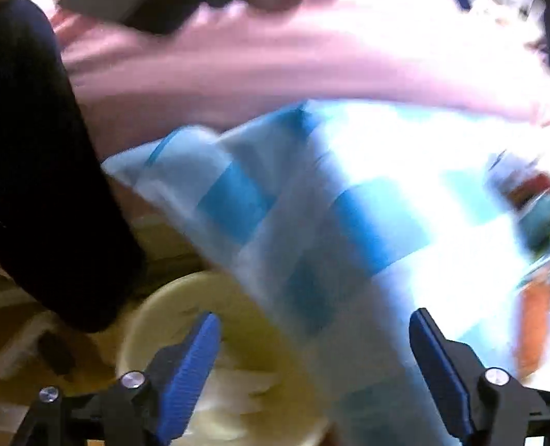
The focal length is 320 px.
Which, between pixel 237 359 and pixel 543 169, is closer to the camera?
pixel 543 169

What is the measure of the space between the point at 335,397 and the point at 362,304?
113 mm

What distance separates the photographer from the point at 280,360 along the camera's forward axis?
482 millimetres

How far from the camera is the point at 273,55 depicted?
0.26 meters

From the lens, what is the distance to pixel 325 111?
0.827ft

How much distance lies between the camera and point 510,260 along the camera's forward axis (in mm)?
213

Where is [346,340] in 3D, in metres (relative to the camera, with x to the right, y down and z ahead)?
(0.051, 0.086, 0.218)

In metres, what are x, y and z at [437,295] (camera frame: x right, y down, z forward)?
(0.100, 0.045, 0.176)

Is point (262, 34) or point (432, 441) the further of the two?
point (262, 34)

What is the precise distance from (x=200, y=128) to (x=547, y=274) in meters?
0.32

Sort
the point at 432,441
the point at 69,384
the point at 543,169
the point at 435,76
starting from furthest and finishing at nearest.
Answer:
1. the point at 69,384
2. the point at 435,76
3. the point at 543,169
4. the point at 432,441

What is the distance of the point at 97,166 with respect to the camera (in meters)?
0.28

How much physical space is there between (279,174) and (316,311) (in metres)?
0.12

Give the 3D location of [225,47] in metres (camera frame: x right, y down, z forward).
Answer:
(-0.046, -0.150, 0.242)

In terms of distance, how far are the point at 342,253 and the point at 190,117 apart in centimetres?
17.1

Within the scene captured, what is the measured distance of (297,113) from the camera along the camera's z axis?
25.2 cm

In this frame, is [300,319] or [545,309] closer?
[545,309]

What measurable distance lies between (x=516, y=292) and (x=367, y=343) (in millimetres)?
126

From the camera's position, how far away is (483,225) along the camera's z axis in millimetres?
224

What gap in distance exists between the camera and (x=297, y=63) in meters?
0.26

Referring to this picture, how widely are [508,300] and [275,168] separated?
222 millimetres

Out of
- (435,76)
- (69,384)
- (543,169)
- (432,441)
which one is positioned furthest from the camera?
(69,384)

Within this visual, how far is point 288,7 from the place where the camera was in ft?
0.27
